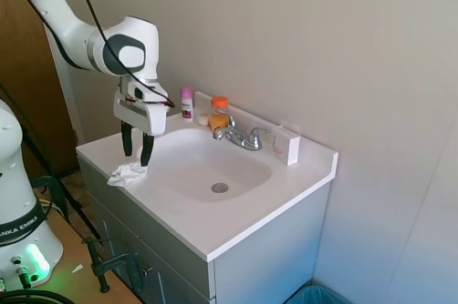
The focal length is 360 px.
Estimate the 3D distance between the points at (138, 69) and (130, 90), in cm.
6.4
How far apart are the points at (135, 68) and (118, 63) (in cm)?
4.6
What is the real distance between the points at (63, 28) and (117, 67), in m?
0.138
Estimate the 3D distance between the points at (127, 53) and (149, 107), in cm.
12.6
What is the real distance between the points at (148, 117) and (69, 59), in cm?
20.7
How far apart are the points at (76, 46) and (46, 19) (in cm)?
6.9
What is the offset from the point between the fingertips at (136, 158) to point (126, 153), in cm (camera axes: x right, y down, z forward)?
-3.3, -1.6, 1.7
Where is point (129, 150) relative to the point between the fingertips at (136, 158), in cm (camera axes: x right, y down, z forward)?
-2.7, -2.4, 2.0
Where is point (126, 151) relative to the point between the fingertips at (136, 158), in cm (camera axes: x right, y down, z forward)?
-3.2, -2.1, 1.5
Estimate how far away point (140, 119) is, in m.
0.880
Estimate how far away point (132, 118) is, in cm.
90.7
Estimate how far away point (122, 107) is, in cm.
93.4
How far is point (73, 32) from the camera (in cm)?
77.2
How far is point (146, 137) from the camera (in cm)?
89.4
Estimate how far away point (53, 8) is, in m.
0.719
